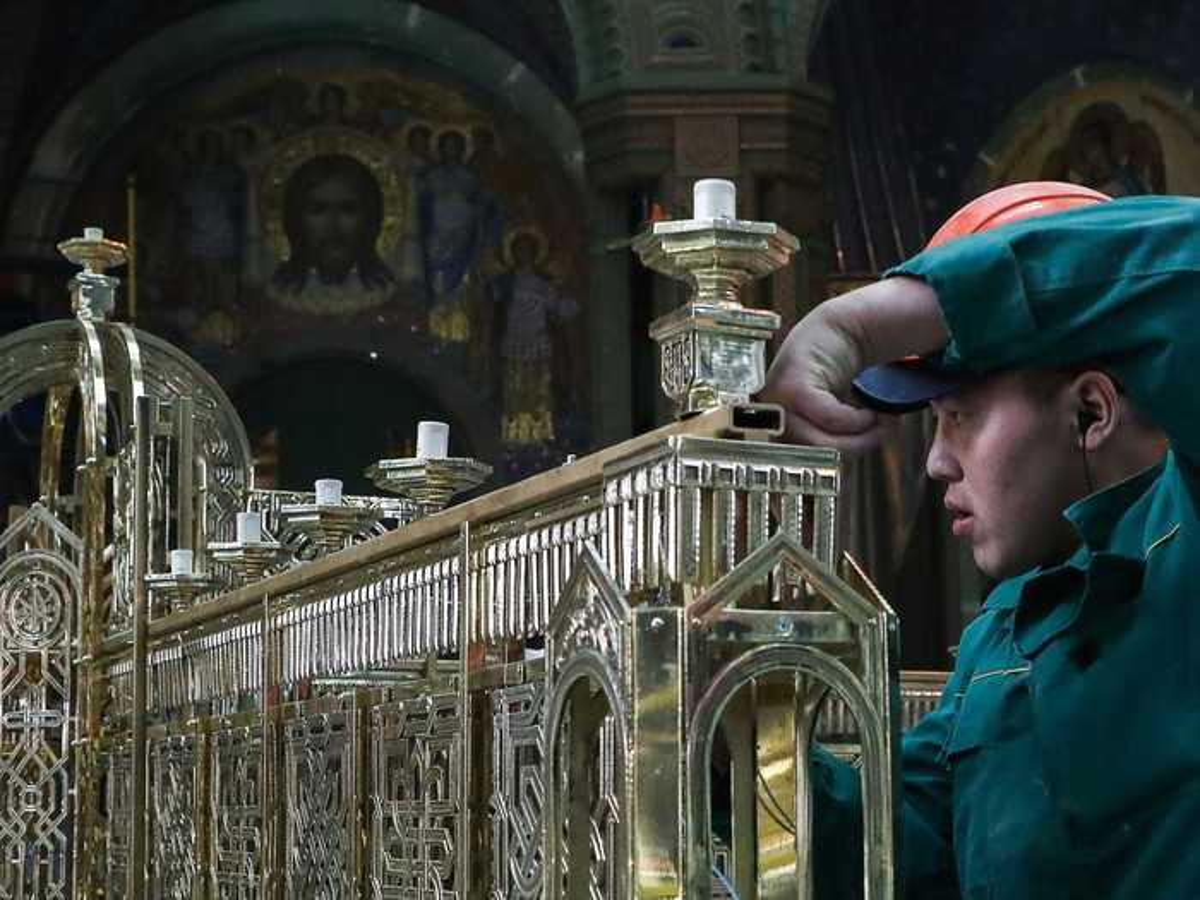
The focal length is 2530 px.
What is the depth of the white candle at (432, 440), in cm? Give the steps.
Opposite edges: (432, 420), (432, 459)
True size ≈ 7.2 cm
Size in pixels = 459 - 420 = 39 px
Depth = focal length * true size / size in pixels = 2530 * 7.2 / 39 = 467.1 cm
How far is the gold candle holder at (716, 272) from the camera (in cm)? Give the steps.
Opposite edges: (706, 178), (706, 410)
True size ≈ 23.6 cm
Size in pixels = 410 - 178 = 232 px
Depth = focal length * true size / size in pixels = 2530 * 23.6 / 232 = 257.4 cm
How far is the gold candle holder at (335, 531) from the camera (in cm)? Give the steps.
Opposite edges: (278, 519), (378, 518)
True size ≈ 20.5 cm
Size in pixels = sqrt((378 - 278)^2 + (519 - 518)^2) = 100 px
Depth = focal length * true size / size in pixels = 2530 * 20.5 / 100 = 518.6 cm
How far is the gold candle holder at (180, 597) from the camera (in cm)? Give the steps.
Opposite edges: (150, 596), (214, 581)
True size ≈ 16.5 cm
Size in pixels = sqrt((214 - 150)^2 + (596 - 581)^2) = 66 px
Depth = focal length * true size / size in pixels = 2530 * 16.5 / 66 = 632.5 cm
